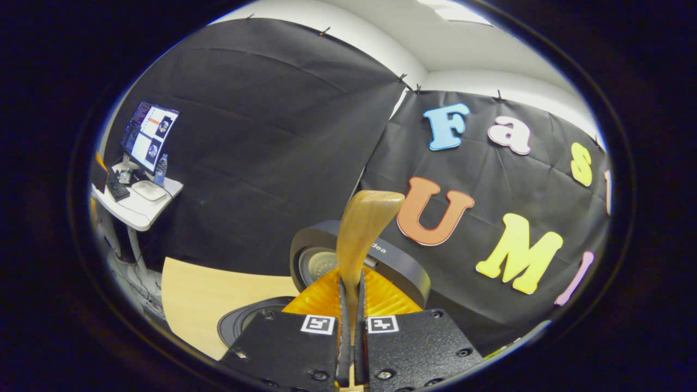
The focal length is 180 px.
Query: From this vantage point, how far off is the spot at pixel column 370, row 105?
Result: The spot at pixel column 370, row 105 has a depth from the camera of 94.9 cm.
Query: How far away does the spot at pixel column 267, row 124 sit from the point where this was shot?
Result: Seen from the camera, the spot at pixel column 267, row 124 lies at a depth of 80.1 cm.
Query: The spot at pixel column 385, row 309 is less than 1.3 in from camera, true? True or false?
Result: False.
